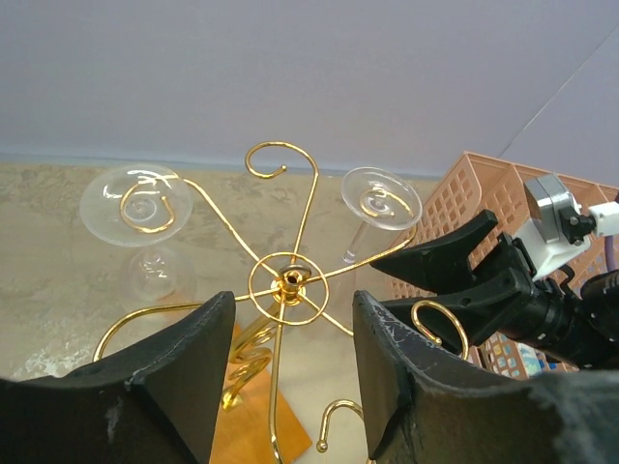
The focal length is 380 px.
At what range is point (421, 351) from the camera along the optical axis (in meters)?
0.086

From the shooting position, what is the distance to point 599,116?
0.734 metres

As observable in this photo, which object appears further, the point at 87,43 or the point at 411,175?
the point at 411,175

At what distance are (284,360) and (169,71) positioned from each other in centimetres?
47.8

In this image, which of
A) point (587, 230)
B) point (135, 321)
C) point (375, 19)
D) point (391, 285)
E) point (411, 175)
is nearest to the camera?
point (587, 230)

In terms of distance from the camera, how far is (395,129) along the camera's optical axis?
0.796 metres

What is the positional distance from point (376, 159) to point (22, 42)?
0.649m

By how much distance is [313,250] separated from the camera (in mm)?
687

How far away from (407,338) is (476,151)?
3.066 ft

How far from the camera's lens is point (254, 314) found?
0.582 meters

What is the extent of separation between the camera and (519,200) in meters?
0.513

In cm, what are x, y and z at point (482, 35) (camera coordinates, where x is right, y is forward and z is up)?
(29.4, 65.2, 35.1)

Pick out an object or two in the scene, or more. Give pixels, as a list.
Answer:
- wine glass rack (291, 281)

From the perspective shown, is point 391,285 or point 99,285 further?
point 391,285

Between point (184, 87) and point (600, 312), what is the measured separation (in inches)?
24.39

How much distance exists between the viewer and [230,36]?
0.561 metres

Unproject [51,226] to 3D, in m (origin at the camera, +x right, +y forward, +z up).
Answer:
(-0.399, 0.565, 0.013)

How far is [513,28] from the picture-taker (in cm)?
65.5
